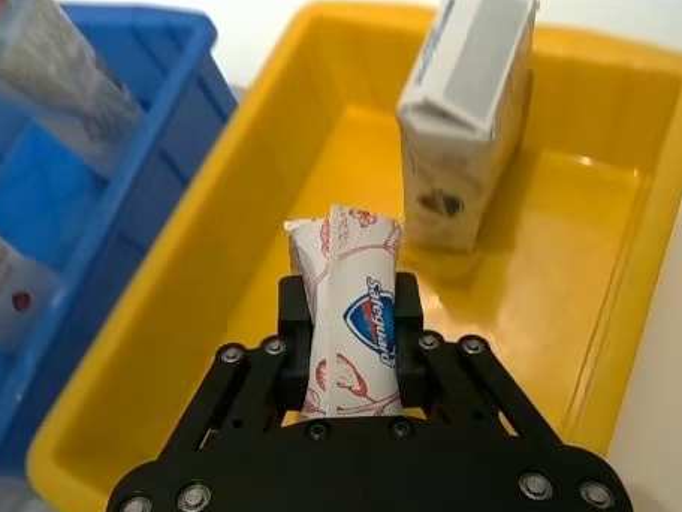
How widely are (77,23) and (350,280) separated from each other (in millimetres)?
254

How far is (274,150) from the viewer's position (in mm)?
285

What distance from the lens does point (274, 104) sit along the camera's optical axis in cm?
27.6

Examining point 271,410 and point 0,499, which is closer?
point 271,410

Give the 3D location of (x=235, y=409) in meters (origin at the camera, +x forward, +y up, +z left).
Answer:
(0.140, -0.036, 0.025)

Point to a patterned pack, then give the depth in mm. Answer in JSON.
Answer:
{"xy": [350, 258], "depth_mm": 167}

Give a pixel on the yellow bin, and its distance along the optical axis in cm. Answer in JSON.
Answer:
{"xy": [220, 282], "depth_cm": 27.2}

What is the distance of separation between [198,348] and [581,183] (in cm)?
19.5

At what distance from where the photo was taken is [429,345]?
15.8 cm

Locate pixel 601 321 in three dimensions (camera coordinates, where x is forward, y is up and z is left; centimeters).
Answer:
(25.5, -2.8, -11.2)

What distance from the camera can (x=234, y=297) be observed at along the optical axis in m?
0.285

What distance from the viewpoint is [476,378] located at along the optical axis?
5.87 inches

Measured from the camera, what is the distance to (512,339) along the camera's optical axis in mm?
259

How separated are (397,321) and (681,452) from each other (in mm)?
146

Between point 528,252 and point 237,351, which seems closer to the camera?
point 237,351

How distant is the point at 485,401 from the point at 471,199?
0.102m

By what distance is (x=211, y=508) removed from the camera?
106 millimetres

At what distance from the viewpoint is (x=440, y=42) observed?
196mm

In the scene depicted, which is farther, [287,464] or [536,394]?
[536,394]
